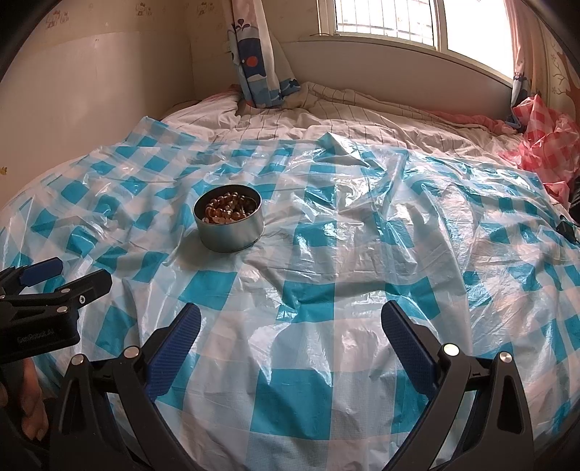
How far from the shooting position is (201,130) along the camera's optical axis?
67.4cm

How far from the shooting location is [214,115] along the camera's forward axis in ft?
2.35

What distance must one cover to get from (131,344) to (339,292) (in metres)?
0.23

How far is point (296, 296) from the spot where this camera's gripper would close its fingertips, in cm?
10.5

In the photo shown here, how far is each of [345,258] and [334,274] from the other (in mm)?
26

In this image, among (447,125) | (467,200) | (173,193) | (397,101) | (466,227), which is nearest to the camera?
(466,227)

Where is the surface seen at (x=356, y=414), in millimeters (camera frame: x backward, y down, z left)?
(-116, 119, -45)

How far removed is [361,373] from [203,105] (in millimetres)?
963

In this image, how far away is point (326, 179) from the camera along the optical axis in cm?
41.9

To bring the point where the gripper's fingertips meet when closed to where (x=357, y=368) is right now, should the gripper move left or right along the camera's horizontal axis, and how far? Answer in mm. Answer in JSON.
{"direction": "right", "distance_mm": 49}

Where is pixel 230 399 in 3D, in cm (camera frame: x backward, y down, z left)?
(-13.1, 11.6, 4.5)

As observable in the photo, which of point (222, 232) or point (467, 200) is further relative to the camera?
point (467, 200)

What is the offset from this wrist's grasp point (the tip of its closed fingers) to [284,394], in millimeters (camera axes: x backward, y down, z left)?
(-4, 72, 6)

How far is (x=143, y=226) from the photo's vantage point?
335 mm

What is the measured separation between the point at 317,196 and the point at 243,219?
6.11 inches

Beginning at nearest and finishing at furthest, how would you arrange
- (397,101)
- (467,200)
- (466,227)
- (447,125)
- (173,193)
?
1. (466,227)
2. (467,200)
3. (173,193)
4. (447,125)
5. (397,101)

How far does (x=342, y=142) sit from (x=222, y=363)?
566 millimetres

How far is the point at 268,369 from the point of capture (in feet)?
0.50

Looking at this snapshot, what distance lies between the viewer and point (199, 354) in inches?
6.46

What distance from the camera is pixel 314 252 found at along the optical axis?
27.3 cm

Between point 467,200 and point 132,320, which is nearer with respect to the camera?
point 132,320

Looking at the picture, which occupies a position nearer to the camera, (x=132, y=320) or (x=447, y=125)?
(x=132, y=320)

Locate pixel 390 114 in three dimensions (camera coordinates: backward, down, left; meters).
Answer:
(-0.811, -0.581, -0.449)

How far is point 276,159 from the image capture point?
20.66 inches

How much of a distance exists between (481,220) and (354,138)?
0.45 metres

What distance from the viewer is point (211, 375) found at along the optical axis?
0.15 metres

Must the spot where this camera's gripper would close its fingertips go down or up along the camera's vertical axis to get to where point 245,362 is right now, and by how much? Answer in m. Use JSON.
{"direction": "down", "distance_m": 0.059}
